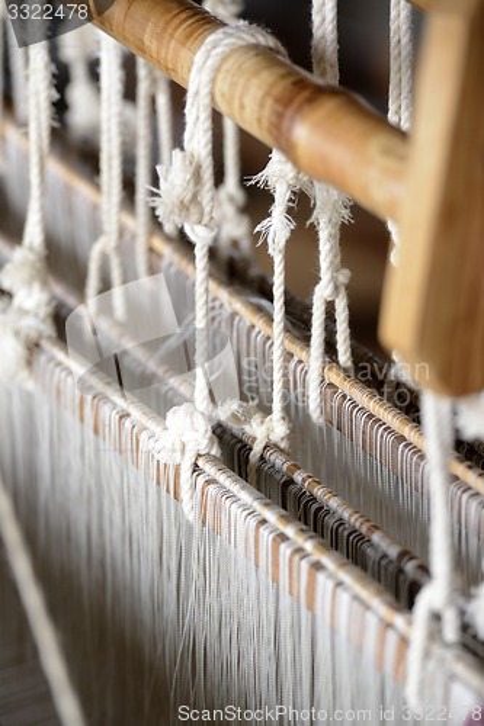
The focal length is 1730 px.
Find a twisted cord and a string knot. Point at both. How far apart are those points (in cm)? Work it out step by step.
Twisted cord: at (438, 548), depth ≈ 72.9 cm
String knot: at (186, 447), depth ≈ 88.3 cm
Offset across the image ≈ 11.6 cm
Depth offset = 88.3 - 72.9 = 15.4 cm
Straight-line distance = sqrt(offset across the image^2 + depth offset^2) = sqrt(11.6^2 + 15.4^2) = 19.3 cm
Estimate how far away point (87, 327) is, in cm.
106.6
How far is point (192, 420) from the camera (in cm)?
88.2
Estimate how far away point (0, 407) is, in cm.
115.5
